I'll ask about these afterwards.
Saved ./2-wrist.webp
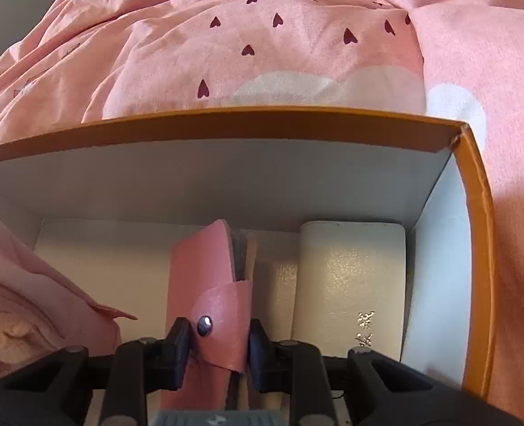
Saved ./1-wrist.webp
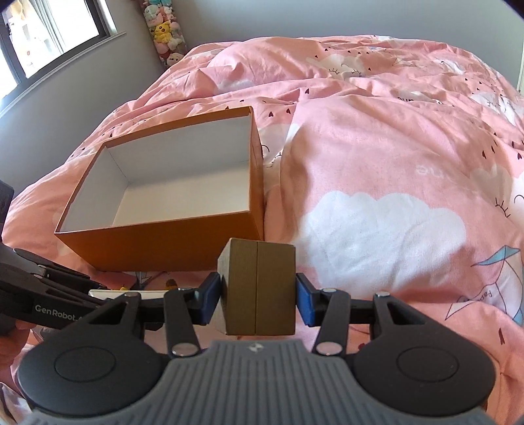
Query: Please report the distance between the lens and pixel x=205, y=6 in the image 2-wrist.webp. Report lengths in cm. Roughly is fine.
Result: about 34 cm
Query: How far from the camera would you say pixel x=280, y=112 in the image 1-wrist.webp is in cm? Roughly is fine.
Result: about 46 cm
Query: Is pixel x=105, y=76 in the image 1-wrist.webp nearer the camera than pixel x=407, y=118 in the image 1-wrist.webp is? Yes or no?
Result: no
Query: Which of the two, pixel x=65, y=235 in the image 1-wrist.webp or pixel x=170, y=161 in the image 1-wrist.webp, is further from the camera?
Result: pixel x=170, y=161 in the image 1-wrist.webp
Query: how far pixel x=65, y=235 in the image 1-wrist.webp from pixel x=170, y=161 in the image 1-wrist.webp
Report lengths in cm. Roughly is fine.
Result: about 24 cm
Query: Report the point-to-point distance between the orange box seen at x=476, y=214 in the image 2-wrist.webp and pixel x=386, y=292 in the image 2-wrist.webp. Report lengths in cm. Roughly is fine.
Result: about 8 cm
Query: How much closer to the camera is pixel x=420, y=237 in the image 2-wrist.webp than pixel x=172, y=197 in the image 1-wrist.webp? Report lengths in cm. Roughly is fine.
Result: 27 cm
